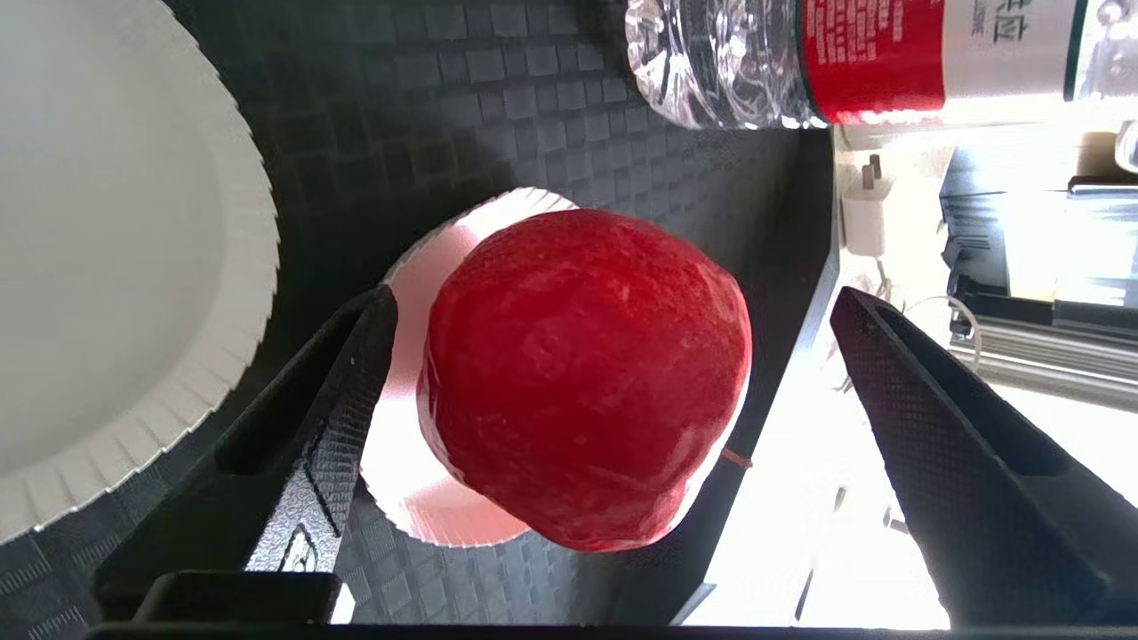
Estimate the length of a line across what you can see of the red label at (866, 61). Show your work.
Actual span: about 3.2 cm
Opposite edges: (805, 61), (941, 61)
Span in pixels = 941 - 805 = 136 px
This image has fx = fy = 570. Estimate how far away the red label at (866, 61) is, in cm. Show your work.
Depth = focal length * actual span / span in pixels = 570 * 3.2 / 136 = 13.4 cm
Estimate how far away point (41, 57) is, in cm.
9.5
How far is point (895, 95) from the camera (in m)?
0.148
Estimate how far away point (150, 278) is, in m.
0.111
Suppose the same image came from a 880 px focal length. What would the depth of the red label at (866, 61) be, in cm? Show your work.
Depth = focal length * actual span / span in pixels = 880 * 3.2 / 136 = 20.7 cm
